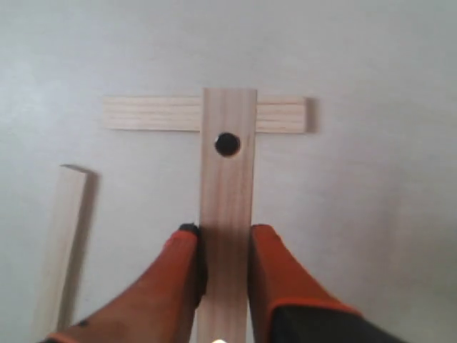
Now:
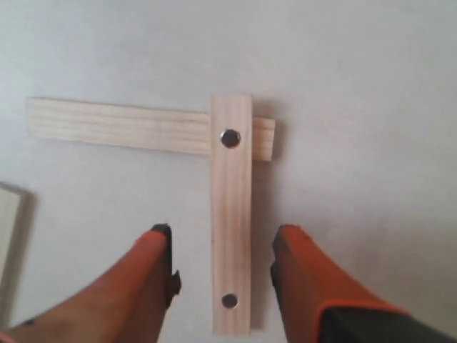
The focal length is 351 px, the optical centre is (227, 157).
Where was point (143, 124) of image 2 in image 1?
[193, 110]
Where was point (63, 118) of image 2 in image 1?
[129, 110]
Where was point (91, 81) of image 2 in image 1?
[150, 78]
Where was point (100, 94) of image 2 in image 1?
[157, 89]
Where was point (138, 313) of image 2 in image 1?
on the gripper
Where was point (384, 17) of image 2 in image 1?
out of view
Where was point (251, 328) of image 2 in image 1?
hidden
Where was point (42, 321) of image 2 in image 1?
on the gripper
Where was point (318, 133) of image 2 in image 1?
[346, 105]
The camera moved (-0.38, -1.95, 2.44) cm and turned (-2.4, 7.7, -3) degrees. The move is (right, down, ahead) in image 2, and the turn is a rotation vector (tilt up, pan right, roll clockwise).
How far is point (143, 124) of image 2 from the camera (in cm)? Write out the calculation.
Same point in image 1: (193, 110)
Lens distortion: small
Without the rotation = (193, 110) rotated by (2.4, -7.7, 3) degrees = (147, 91)
Parallax in y = 91 - 124 = -33 px
Pixels from centre = 91 - 157 = -66 px
Depth = (focal length × move down - pixels from centre × move ahead) / parallax = (351 × (-1.95) - (-66) × 2.44) / (-33) = (-684.45 - (-161.04)) / (-33) = -523.41 / (-33) = 15.9 cm
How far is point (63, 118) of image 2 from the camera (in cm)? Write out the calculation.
Same point in image 1: (129, 110)
Lens distortion: small
Without the rotation = (129, 110) rotated by (2.4, -7.7, 3) degrees = (78, 86)
Parallax in y = 86 - 118 = -32 px
Pixels from centre = 86 - 157 = -71 px
Depth = (focal length × move down - pixels from centre × move ahead) / parallax = (351 × (-1.95) - (-71) × 2.44) / (-32) = (-684.45 - (-173.24)) / (-32) = -511.21 / (-32) = 16.0 cm
